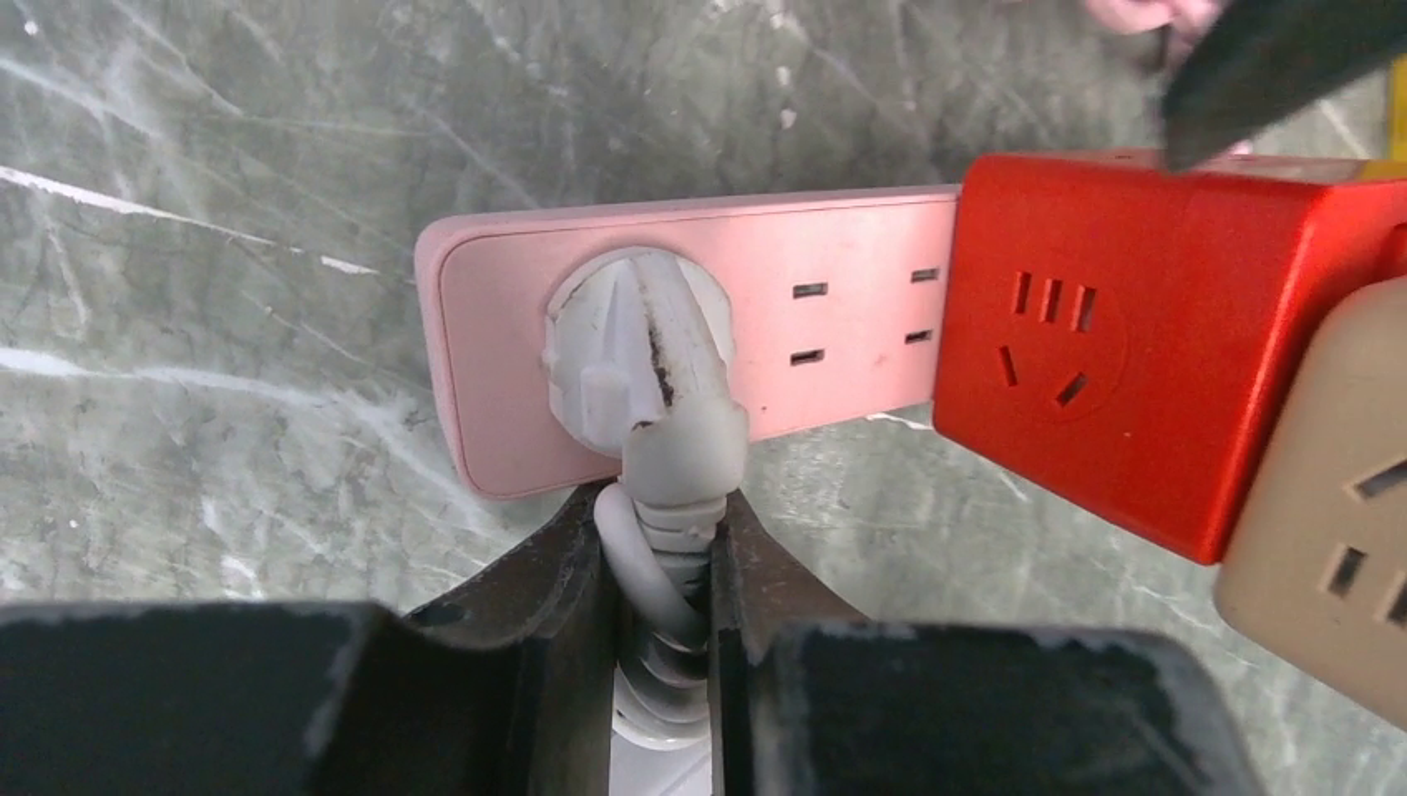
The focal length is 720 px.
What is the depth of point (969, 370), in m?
0.143
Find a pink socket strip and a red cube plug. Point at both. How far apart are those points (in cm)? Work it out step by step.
Pink socket strip: at (828, 261), depth ≈ 12.8 cm
Red cube plug: at (1145, 281), depth ≈ 10.8 cm
Offset in the image plane ≈ 4.6 cm
Depth offset = 12.8 − 10.8 = 2.0 cm
Straight-line distance = √(offset in the image plane² + depth offset²) = √(4.6² + 2.0²) = 5.0 cm
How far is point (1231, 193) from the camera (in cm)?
9.6
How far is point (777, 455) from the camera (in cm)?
20.4
